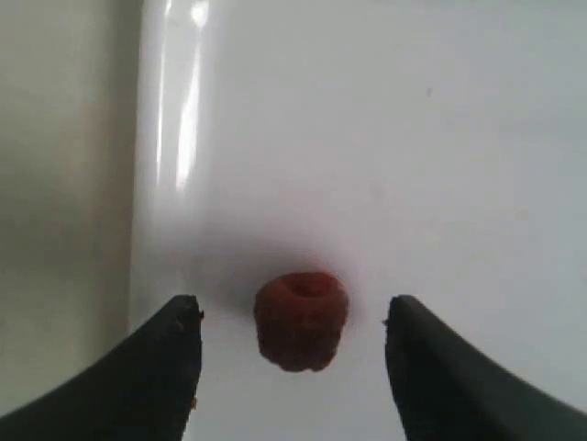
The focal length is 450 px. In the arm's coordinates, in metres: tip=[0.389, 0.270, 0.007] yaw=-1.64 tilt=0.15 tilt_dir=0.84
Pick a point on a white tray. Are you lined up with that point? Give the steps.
White tray: at (390, 144)
Spot straight below the gripper: (297, 330)
Offset right in the image ≈ 0.022 m
Offset up in the image ≈ 0.048 m
Image right, in the arm's axes = (cos(yaw), sin(yaw)) = (cos(-1.64), sin(-1.64)) = (-0.069, -0.998)
Image up, in the arm's axes = (-sin(yaw), cos(yaw)) = (0.998, -0.069)
Move = offset right × image right + offset up × image up = 0.022 × (-0.069, -0.998) + 0.048 × (0.998, -0.069) = (0.046, -0.025) m
Goal = tip + move = (0.389, 0.270) + (0.046, -0.025) = (0.435, 0.245) m
Distance to move = √(0.046² + (-0.025)²) = 0.052 m
Lined up (within 0.02 m)? 0.052 ≥ 0.02, so no
